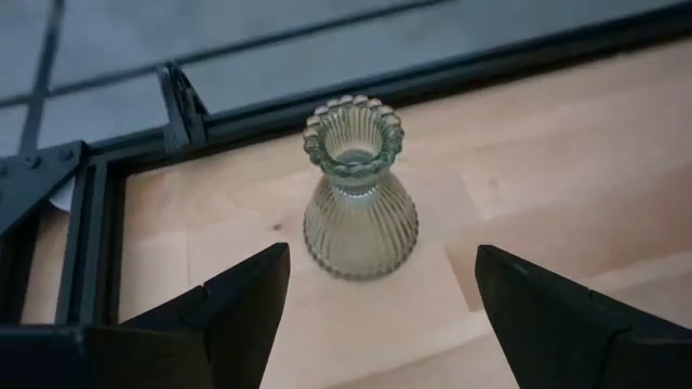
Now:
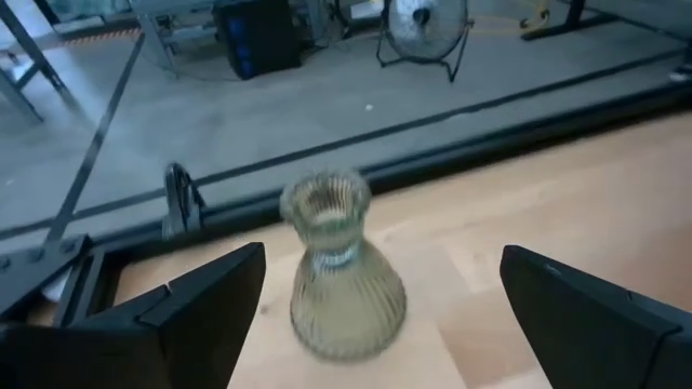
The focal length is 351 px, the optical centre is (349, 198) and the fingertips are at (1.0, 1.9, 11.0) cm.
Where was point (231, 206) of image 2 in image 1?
[237, 116]
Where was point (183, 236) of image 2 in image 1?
[187, 148]
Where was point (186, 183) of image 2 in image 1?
[184, 86]
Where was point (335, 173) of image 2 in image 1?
[363, 104]
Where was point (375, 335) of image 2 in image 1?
[388, 259]
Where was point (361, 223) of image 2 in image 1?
[391, 163]
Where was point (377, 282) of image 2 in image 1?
[395, 213]
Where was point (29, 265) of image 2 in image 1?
[28, 172]
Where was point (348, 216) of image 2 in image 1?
[377, 158]
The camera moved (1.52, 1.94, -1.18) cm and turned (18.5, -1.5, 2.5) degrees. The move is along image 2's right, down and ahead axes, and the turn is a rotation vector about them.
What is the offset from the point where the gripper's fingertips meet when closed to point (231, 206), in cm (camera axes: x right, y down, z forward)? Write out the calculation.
Match in image 1: (237, 116)
Lens distortion: small
With the camera's turn undone = (237, 116) rotated by (-18.5, 1.5, -2.5) degrees = (248, 236)
Shift in y = 236 − 206 = 30 px
Pixels from centre = 236 − 198 = 38 px
Depth = (focal length × move down − pixels from centre × move ahead) / shift = (351 × 1.94 − 38 × (-1.18)) / 30 = (680.94 − (-44.84)) / 30 = 725.78 / 30 = 24.2 cm
Right of the camera = (x − centre x) × depth / focal length = (231 − 349) × 24.2 / 351 = -8.1 cm
Down from the camera = (y − centre y) × depth / focal length = (206 − 198) × 24.2 / 351 = 0.6 cm
Offset = (right, down, depth) − fingertips = (-8.1, 0.6, 24.2) − (1.0, 1.9, 11.0) = (-9.1, -1.3, 13.2) cm
If I closed now, would that point be between the fingertips? no
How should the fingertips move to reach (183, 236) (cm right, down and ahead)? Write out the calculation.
Match in image 1: (187, 148)
Lens distortion: small
With the camera's turn undone = (187, 148) rotated by (-18.5, 1.5, -2.5) degrees = (197, 269)
Shift in y = 269 − 236 = 33 px
Pixels from centre = 269 − 198 = 71 px
Depth = (focal length × move down − pixels from centre × move ahead) / shift = (351 × 1.94 − 71 × (-1.18)) / 33 = (680.94 − (-83.78)) / 33 = 764.72 / 33 = 23.2 cm
Right of the camera = (x − centre x) × depth / focal length = (183 − 349) × 23.2 / 351 = -11.0 cm
Down from the camera = (y − centre y) × depth / focal length = (236 − 198) × 23.2 / 351 = 2.5 cm
Offset = (right, down, depth) − fingertips = (-11.0, 2.5, 23.2) − (1.0, 1.9, 11.0) = (-12.0, 0.6, 12.2) cm
If I closed now, would that point be between the fingertips? no
